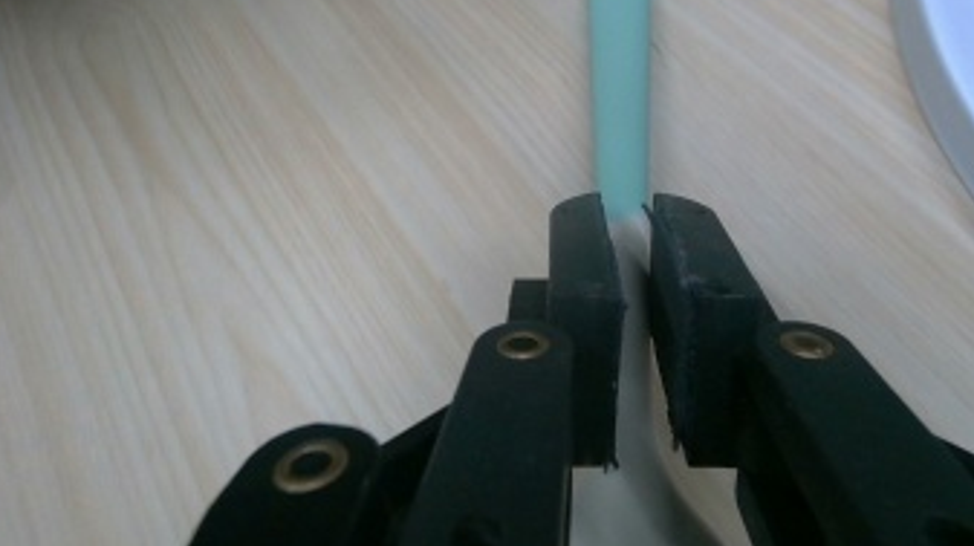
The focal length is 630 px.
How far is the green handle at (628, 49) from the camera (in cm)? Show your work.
Actual span ≈ 1.2 cm
Endpoints: (591, 51), (652, 49)
Span in the image = √((652 − 591)² + (51 − 49)²) = 61 px
Depth = focal length × actual span / span in the image = 630 × 1.2 / 61 = 12.4 cm
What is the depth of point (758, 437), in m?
0.07
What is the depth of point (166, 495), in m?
0.12
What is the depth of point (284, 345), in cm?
12.6
